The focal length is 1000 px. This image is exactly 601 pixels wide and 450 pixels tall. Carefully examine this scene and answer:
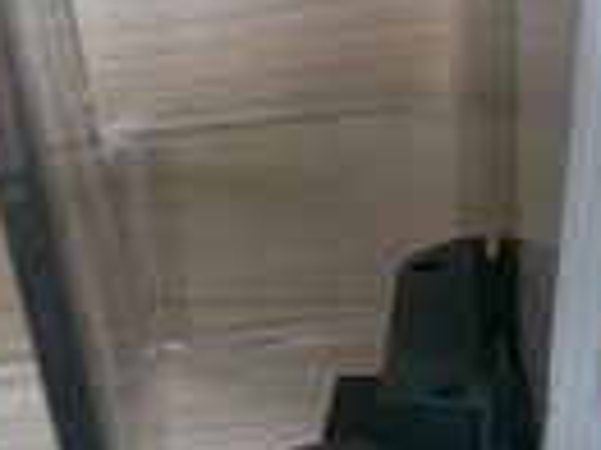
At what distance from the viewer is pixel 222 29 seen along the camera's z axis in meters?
0.196

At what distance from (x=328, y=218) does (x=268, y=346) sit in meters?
0.030

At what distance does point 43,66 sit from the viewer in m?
0.193

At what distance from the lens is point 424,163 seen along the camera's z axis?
8.08 inches

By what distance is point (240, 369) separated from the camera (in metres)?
0.210

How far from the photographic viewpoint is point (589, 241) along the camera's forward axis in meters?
0.066

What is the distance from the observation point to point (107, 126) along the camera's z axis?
0.647 feet

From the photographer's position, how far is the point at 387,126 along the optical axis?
203 millimetres

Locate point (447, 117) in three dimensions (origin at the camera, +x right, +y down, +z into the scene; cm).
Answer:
(3.0, -2.2, 20.4)

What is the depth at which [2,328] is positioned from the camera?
0.203 meters

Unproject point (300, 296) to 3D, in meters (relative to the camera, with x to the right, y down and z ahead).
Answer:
(0.001, 0.015, 0.208)

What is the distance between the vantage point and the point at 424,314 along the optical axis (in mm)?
97

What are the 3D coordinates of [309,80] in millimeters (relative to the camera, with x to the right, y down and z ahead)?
(3, -28, 200)
